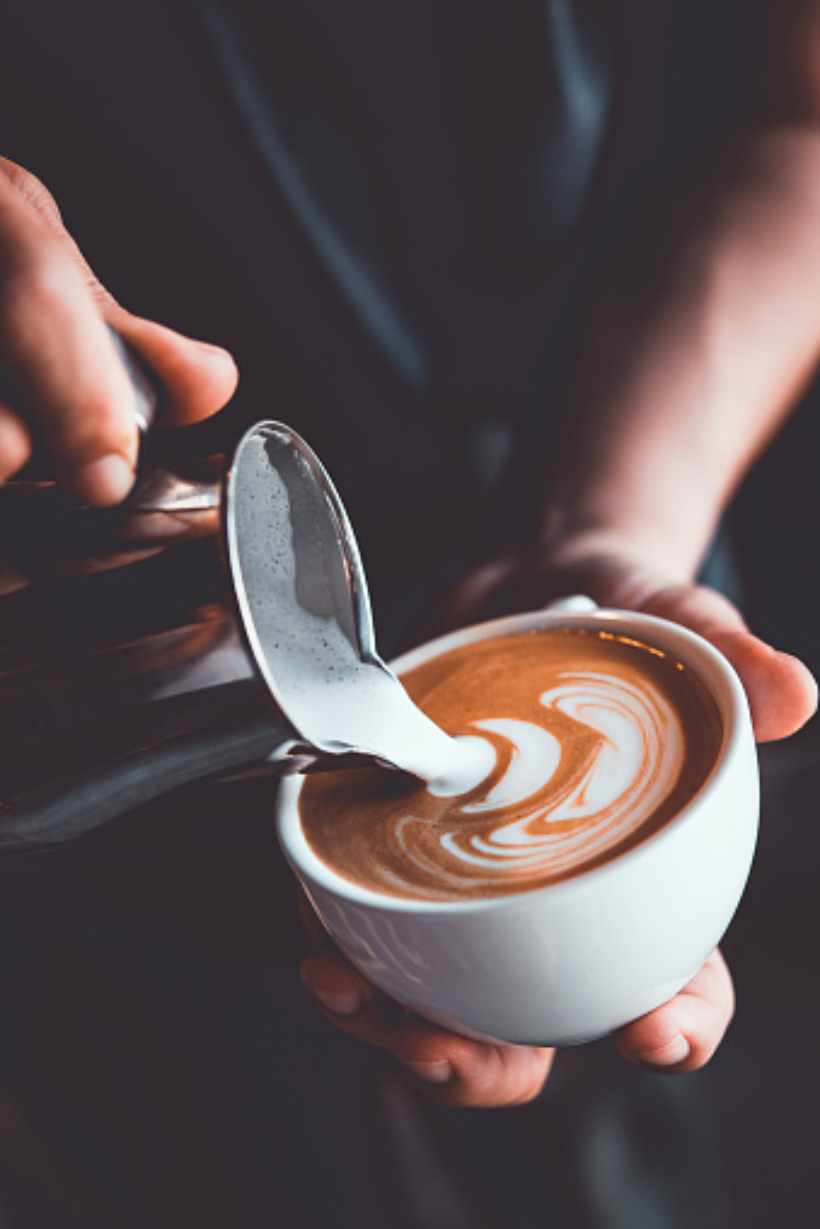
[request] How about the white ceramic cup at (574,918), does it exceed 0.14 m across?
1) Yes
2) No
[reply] 2
